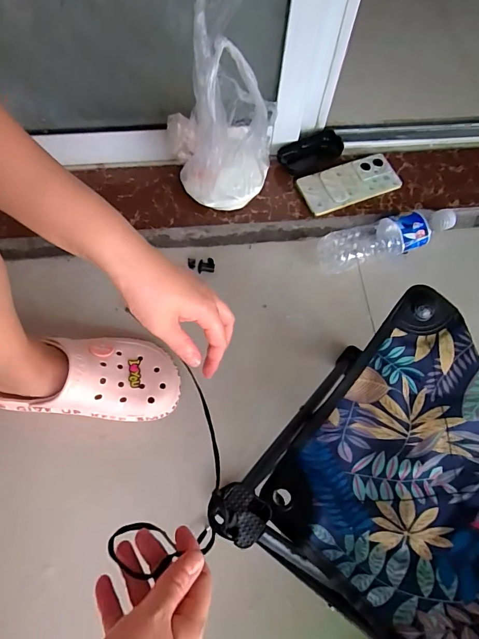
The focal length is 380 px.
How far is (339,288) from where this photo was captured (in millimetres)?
585

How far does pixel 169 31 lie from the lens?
460 mm

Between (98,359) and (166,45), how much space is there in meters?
0.400

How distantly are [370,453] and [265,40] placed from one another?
516 mm

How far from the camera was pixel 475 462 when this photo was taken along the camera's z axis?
0.345 metres

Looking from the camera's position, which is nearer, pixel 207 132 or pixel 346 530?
pixel 346 530

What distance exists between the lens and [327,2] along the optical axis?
0.471m

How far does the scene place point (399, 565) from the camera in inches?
13.16

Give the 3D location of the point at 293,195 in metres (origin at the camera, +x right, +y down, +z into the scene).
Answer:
(0.088, -0.201, 0.622)

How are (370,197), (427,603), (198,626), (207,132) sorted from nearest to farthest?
(198,626) < (427,603) < (207,132) < (370,197)

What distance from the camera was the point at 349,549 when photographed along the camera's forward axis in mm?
342

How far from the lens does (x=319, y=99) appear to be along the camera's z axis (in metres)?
0.580

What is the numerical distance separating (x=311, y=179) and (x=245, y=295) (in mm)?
223

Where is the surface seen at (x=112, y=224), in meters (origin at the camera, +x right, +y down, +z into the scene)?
(-0.101, -0.075, 0.304)

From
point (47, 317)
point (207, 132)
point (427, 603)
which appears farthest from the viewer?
point (47, 317)

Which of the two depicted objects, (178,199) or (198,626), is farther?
(178,199)

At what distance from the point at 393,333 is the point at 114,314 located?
39.3cm

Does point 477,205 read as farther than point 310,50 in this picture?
Yes

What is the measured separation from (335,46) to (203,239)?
319mm

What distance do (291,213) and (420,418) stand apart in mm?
376

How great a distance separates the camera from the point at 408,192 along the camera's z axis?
627 mm

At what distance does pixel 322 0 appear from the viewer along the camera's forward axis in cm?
46.8

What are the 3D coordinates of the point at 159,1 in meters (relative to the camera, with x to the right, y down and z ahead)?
(-0.089, -0.354, 0.428)
